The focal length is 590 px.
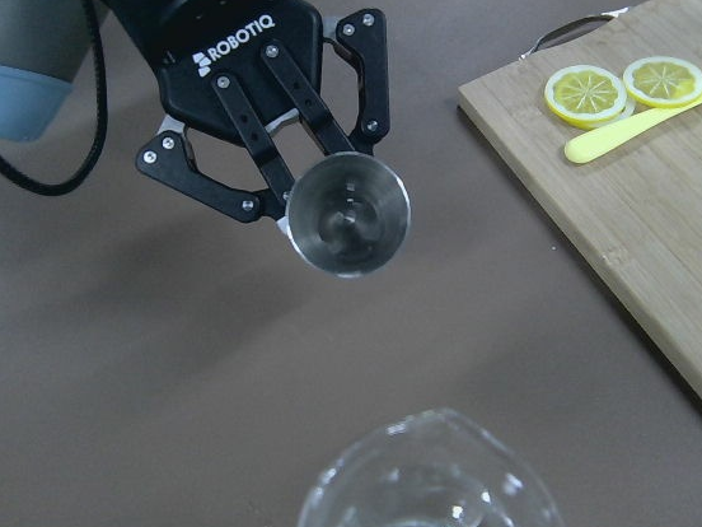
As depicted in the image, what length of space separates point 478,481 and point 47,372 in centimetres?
29.4

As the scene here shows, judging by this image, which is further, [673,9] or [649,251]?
[673,9]

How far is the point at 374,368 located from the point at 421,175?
0.518 ft

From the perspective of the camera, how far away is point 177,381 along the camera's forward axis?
0.39 m

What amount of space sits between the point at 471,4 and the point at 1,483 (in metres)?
0.53

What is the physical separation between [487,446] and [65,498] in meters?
0.26

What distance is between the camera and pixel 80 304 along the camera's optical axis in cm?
43.2

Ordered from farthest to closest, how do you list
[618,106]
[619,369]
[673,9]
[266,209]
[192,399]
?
[673,9]
[618,106]
[192,399]
[619,369]
[266,209]

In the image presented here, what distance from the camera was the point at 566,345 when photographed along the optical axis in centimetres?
37.2

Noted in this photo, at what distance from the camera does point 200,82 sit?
0.867ft

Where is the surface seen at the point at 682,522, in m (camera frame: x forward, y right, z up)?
(0.317, 0.180, -0.140)

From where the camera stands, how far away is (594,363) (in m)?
0.36

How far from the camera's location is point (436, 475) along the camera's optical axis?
1.119ft

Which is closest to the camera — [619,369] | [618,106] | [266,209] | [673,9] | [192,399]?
[266,209]

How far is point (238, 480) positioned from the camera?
358mm

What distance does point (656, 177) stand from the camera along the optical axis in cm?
40.2

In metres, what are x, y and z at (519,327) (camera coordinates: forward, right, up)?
(0.382, 0.110, -0.042)

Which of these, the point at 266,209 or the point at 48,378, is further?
the point at 48,378

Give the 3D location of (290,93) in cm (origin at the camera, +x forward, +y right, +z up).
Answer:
(26.0, -2.7, 7.5)

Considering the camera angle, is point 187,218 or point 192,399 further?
point 187,218

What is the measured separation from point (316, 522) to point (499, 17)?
17.44 inches

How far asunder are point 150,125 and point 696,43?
456mm

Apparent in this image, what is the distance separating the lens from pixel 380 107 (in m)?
0.27
